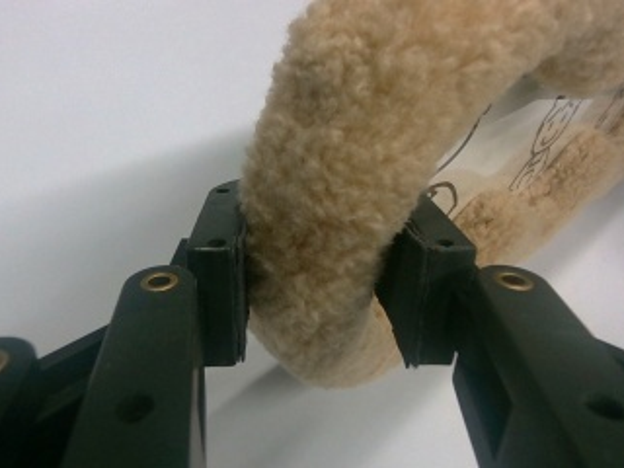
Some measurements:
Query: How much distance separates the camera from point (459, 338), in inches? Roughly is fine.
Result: 3
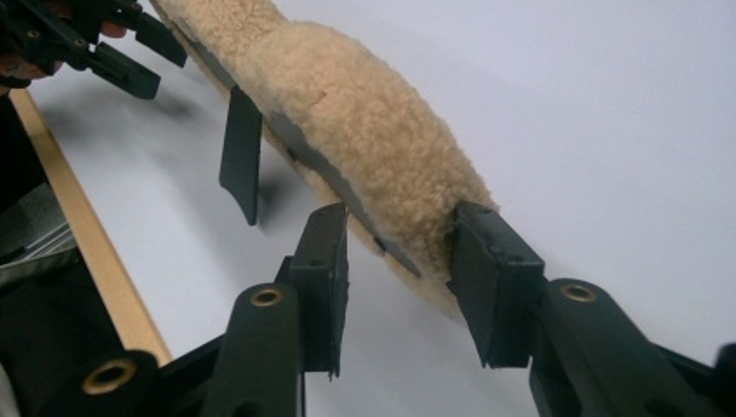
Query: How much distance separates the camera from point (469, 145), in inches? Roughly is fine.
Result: 10
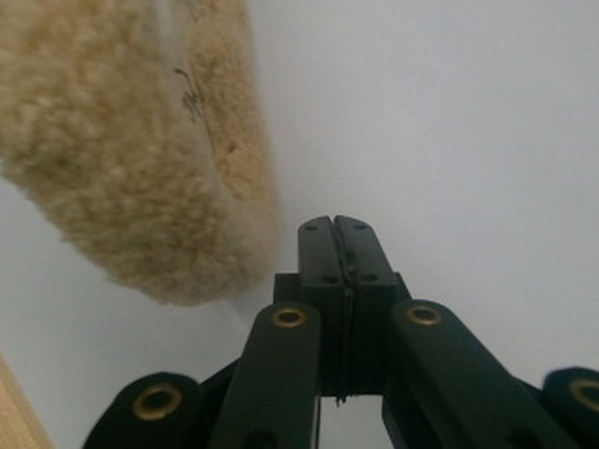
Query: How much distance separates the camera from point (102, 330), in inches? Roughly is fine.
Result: 6
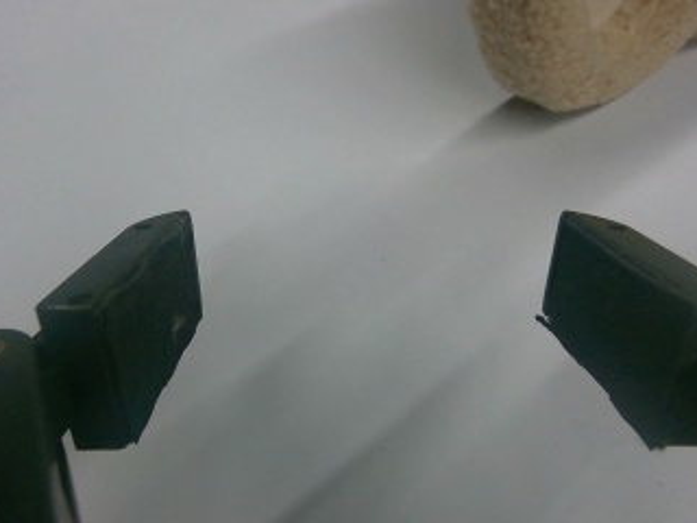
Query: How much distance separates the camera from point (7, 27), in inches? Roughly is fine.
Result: 7
